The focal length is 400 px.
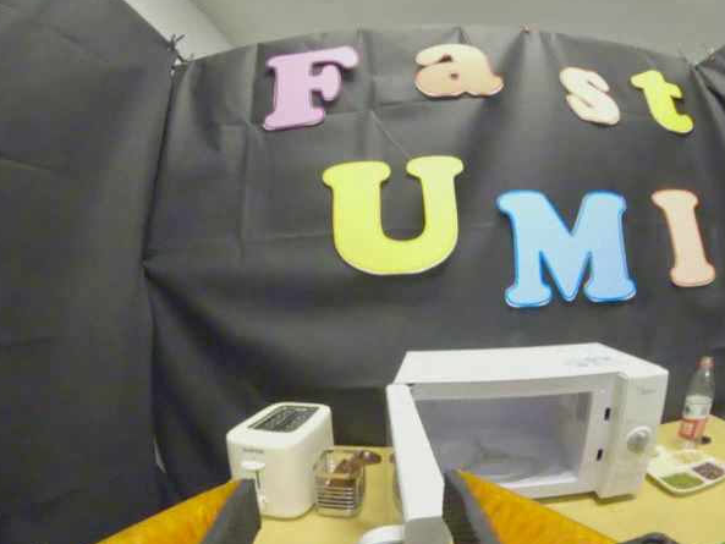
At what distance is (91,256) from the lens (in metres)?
0.74

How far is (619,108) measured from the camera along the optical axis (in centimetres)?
93.0

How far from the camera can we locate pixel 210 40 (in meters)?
2.09

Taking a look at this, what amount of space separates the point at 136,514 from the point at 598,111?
1.79 meters

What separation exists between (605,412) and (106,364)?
993mm

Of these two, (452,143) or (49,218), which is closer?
(49,218)

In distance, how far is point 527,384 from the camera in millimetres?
494

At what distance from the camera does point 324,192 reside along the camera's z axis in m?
0.97

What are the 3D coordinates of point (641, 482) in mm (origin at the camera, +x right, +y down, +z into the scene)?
(481, 384, 440)

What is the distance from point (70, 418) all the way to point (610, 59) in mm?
1911

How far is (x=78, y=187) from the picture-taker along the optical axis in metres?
0.72

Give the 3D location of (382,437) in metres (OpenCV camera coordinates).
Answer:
(0.050, 0.446, 0.857)

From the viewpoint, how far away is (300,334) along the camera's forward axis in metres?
0.90

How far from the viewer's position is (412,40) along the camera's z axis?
41.60 inches

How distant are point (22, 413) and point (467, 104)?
1.35 m

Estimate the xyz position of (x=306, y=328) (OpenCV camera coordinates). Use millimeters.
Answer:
(-132, 149, 901)

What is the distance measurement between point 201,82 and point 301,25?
5.548 feet

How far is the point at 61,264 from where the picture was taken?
651 mm

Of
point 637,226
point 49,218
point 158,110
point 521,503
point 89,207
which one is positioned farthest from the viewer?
point 158,110

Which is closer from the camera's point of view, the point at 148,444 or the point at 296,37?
the point at 148,444

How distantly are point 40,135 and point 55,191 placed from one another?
6.33 inches

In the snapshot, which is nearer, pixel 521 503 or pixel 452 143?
pixel 521 503

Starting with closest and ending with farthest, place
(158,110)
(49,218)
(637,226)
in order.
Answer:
1. (49,218)
2. (637,226)
3. (158,110)
